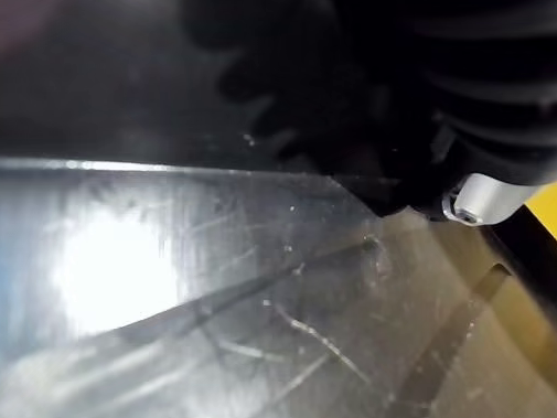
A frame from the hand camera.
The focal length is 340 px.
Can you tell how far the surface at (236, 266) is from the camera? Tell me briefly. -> Looking through the camera, the surface at (236, 266) is about 0.100 meters away.
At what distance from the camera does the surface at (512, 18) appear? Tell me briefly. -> In camera coordinates, the surface at (512, 18) has a depth of 0.063 meters.
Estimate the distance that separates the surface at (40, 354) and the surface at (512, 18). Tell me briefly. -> Between the surface at (40, 354) and the surface at (512, 18), the distance is 0.110 meters.
